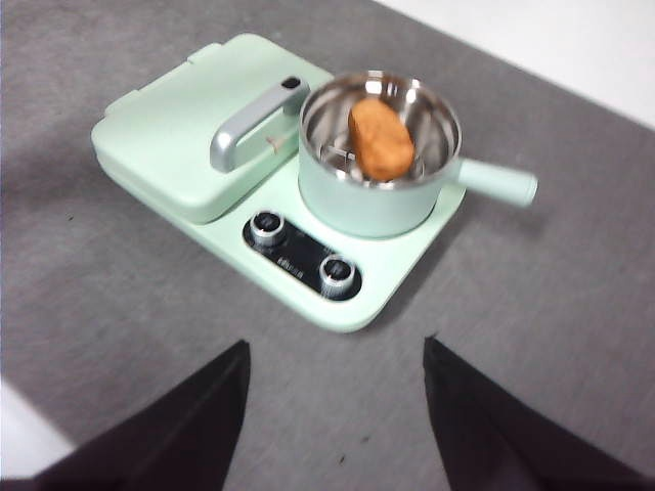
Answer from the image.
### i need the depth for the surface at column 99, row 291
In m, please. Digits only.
0.473

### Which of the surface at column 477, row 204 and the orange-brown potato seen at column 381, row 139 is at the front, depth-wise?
orange-brown potato seen at column 381, row 139

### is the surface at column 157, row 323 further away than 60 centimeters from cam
No

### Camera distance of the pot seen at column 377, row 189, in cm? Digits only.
40.4

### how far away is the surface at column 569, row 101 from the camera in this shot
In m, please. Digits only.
0.702

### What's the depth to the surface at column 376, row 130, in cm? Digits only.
43.9

